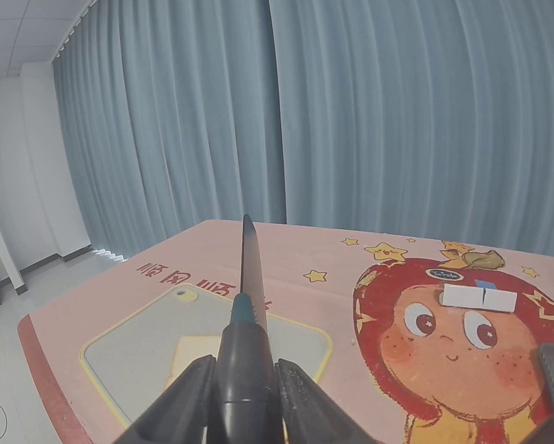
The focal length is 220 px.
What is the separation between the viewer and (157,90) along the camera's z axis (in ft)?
4.036

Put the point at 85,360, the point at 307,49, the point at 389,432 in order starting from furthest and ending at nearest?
the point at 307,49
the point at 85,360
the point at 389,432

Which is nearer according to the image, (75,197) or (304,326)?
(304,326)

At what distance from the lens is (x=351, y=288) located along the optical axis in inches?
12.20

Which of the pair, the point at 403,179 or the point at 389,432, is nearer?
the point at 389,432

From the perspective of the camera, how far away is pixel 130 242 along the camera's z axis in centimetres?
193.4

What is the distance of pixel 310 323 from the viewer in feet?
0.811

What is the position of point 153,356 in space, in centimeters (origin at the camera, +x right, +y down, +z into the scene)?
(-13.4, 14.6, 19.3)

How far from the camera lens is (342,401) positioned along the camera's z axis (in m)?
0.151

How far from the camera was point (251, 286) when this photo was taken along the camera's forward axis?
0.399ft

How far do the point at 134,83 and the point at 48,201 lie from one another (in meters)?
2.221

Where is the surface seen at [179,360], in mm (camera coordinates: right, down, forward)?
(-94, 136, 180)

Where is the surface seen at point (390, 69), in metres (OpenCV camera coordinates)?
(0.463, -0.611, 0.763)

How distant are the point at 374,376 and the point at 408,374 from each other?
3.5 cm

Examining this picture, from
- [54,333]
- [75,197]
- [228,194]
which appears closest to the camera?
[54,333]

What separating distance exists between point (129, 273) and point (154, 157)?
1.328m

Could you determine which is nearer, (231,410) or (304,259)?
(231,410)

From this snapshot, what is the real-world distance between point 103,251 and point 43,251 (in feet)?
3.477

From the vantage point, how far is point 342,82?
868 millimetres

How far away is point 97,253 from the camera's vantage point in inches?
95.07

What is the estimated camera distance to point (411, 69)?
28.84 inches

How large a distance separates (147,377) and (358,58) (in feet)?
3.854

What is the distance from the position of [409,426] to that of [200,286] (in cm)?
32.0
